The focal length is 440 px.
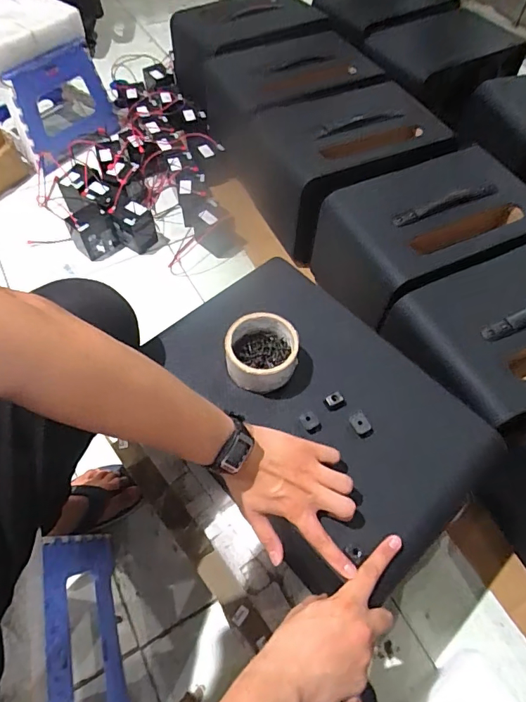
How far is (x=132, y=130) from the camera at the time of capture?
1268 mm

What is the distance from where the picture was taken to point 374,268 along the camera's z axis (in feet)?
3.01

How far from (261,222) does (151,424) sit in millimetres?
967

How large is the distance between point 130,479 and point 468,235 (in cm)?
80.1

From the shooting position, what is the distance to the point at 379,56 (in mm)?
1246

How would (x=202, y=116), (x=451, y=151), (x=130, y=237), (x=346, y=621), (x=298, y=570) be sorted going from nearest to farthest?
(x=346, y=621) → (x=298, y=570) → (x=451, y=151) → (x=130, y=237) → (x=202, y=116)

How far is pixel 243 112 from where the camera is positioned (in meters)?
1.23

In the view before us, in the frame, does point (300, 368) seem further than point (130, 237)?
No

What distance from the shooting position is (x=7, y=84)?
3.813ft

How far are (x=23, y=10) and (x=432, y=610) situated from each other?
68.14 inches

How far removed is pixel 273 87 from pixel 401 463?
1.08 meters

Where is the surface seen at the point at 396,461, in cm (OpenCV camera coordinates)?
(15.3, 12.6, 50.5)

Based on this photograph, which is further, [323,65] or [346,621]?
[323,65]

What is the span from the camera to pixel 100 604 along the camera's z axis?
74.2 centimetres

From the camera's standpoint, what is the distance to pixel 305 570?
2.156ft

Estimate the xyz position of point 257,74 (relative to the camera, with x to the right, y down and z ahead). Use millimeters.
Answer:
(-16, -739, 1186)

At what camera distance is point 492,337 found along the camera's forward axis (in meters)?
0.73

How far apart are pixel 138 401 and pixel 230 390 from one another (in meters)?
0.23

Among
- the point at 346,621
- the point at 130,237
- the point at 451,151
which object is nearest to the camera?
the point at 346,621

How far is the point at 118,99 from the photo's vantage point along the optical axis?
4.775 feet

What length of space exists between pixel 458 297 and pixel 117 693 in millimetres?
869

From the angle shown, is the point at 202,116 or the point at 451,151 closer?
the point at 451,151

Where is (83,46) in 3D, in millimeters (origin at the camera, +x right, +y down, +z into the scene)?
(-498, -845, 1227)
